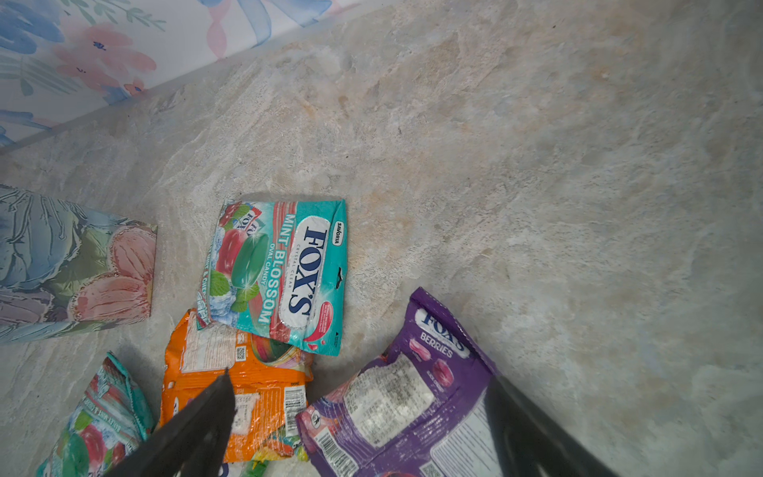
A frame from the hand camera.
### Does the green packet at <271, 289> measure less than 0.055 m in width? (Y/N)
N

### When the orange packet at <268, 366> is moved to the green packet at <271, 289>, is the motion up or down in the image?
up

